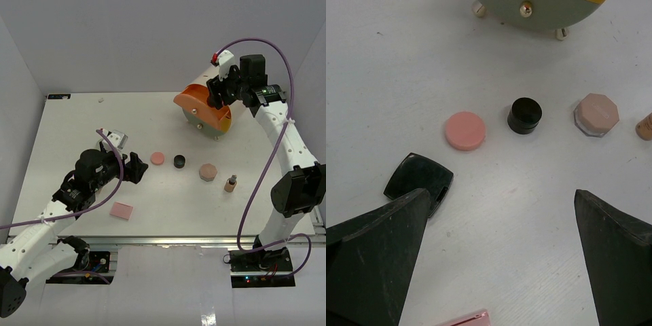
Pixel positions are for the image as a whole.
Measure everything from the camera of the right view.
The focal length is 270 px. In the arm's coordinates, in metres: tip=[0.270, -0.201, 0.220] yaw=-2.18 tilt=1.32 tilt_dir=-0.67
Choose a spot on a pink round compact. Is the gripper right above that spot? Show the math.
Pink round compact: at (464, 131)
Spot straight below the gripper: (469, 245)
Gap right in the image ≈ -0.018 m
Gap up in the image ≈ 0.148 m
Image right, in the arm's axes = (cos(yaw), sin(yaw)) = (cos(-2.18), sin(-2.18)) = (-0.572, -0.820)
Image up, in the arm's axes = (-sin(yaw), cos(yaw)) = (0.820, -0.572)
Move = gap right × image right + gap up × image up = -0.018 × (-0.572, -0.820) + 0.148 × (0.820, -0.572) = (0.132, -0.070) m
Goal = tip + move = (0.270, -0.201) + (0.132, -0.070) = (0.402, -0.271) m
Length of the move = √(0.132² + (-0.070)²) = 0.149 m
Lined up (within 0.02 m)? 0.149 ≥ 0.02, so no
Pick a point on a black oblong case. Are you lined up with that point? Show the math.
Black oblong case: at (419, 177)
Spot straight below the gripper: (469, 245)
Gap right in the image ≈ -0.068 m
Gap up in the image ≈ 0.076 m
Image right, in the arm's axes = (cos(yaw), sin(yaw)) = (cos(-2.18), sin(-2.18)) = (-0.572, -0.820)
Image up, in the arm's axes = (-sin(yaw), cos(yaw)) = (0.820, -0.572)
Move = gap right × image right + gap up × image up = -0.068 × (-0.572, -0.820) + 0.076 × (0.820, -0.572) = (0.101, 0.012) m
Goal = tip + move = (0.270, -0.201) + (0.101, 0.012) = (0.371, -0.189) m
Length of the move = √(0.101² + 0.012²) = 0.102 m
Lined up (within 0.02 m)? 0.102 ≥ 0.02, so no
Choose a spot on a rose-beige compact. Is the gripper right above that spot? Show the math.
Rose-beige compact: at (596, 114)
Spot straight below the gripper: (469, 245)
Gap right in the image ≈ 0.179 m
Gap up in the image ≈ 0.197 m
Image right, in the arm's axes = (cos(yaw), sin(yaw)) = (cos(-2.18), sin(-2.18)) = (-0.572, -0.820)
Image up, in the arm's axes = (-sin(yaw), cos(yaw)) = (0.820, -0.572)
Move = gap right × image right + gap up × image up = 0.179 × (-0.572, -0.820) + 0.197 × (0.820, -0.572) = (0.059, -0.259) m
Goal = tip + move = (0.270, -0.201) + (0.059, -0.259) = (0.329, -0.460) m
Length of the move = √(0.059² + (-0.259)²) = 0.266 m
Lined up (within 0.02 m)? 0.266 ≥ 0.02, so no
